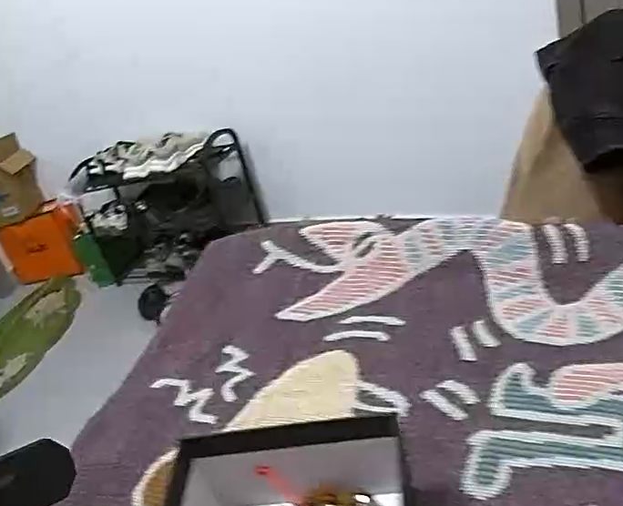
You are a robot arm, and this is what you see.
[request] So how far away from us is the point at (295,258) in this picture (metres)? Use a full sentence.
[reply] The camera sees the point at (295,258) at a depth of 0.45 m.
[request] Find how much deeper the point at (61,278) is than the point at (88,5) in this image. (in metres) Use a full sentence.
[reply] The depth of the point at (61,278) exceeds that of the point at (88,5) by 0.67 m.
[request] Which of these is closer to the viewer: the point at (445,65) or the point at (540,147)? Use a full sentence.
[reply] For the point at (445,65) versus the point at (540,147), closer to the camera is the point at (540,147).
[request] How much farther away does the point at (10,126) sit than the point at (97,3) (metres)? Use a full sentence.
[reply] Subtracting the depth of the point at (97,3) from that of the point at (10,126) gives 0.43 m.
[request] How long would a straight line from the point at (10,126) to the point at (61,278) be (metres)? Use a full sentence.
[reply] Measured point to point, the point at (10,126) and the point at (61,278) are 0.75 m apart.
